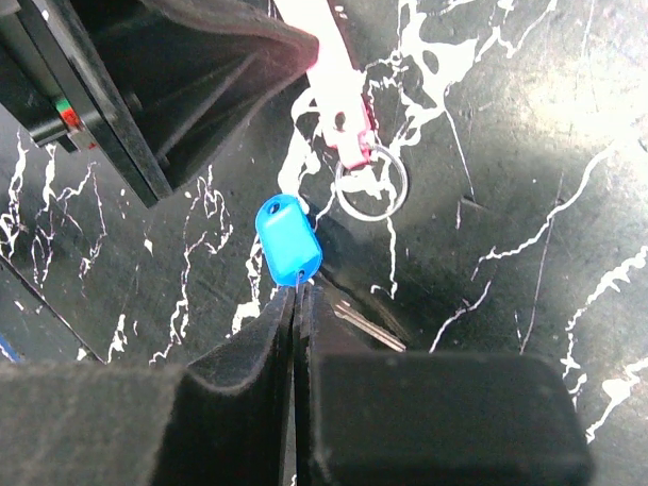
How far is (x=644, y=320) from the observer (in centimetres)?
12.9

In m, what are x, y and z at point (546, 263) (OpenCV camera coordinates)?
(0.074, 0.007, 0.140)

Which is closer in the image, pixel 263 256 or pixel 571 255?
pixel 571 255

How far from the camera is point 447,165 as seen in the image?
0.493 feet

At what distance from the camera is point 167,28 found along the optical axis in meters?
0.105

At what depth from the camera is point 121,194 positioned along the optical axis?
23.4 centimetres

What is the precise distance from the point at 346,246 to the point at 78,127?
0.103m

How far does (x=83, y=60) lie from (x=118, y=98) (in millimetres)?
13

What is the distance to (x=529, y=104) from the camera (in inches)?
5.33

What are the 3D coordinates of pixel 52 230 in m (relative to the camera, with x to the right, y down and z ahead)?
(-0.179, -0.008, 0.273)

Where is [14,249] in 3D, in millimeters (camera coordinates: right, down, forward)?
(-225, 5, 299)

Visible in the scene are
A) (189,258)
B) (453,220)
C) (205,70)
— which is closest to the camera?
(205,70)

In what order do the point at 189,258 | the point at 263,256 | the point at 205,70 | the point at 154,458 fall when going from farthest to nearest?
1. the point at 189,258
2. the point at 263,256
3. the point at 205,70
4. the point at 154,458

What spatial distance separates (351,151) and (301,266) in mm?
48

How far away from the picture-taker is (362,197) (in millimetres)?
167

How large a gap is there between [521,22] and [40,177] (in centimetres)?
28.4

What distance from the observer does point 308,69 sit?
16.1 cm

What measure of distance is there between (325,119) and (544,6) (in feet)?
0.265

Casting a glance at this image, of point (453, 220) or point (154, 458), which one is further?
point (453, 220)

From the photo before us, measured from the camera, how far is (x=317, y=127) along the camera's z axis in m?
0.172

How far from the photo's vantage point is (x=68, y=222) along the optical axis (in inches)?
10.33

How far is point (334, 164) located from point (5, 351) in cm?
32.1
